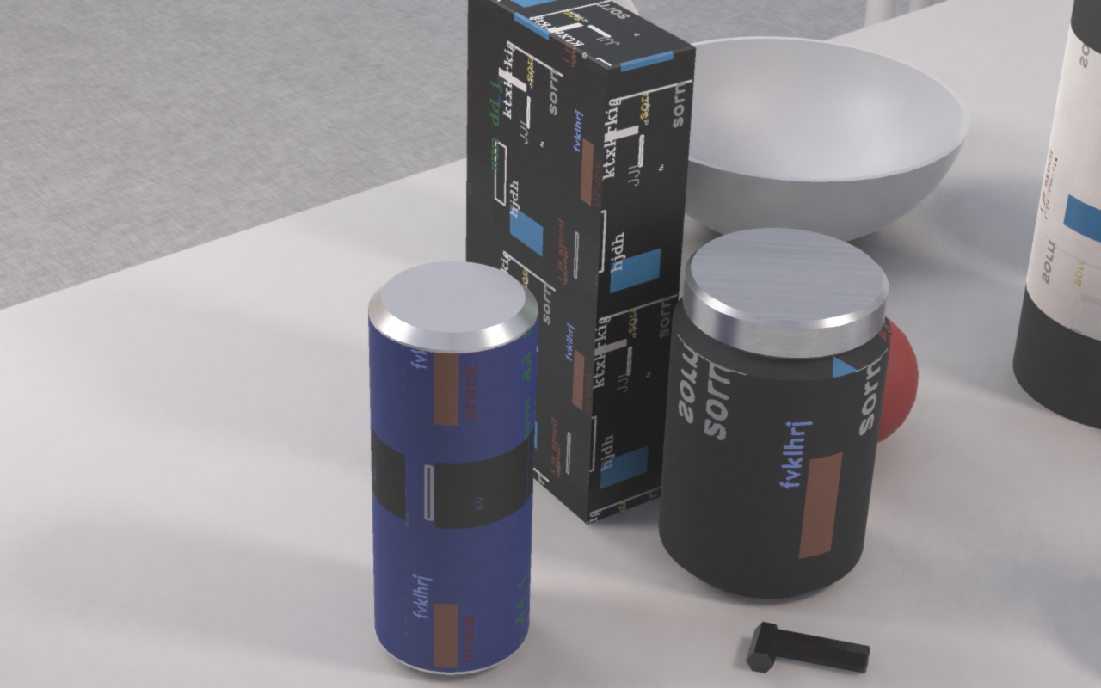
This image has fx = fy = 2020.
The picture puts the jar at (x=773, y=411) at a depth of 67cm.
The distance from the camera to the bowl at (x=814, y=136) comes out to 102cm.
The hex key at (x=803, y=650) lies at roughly 69cm from the camera.
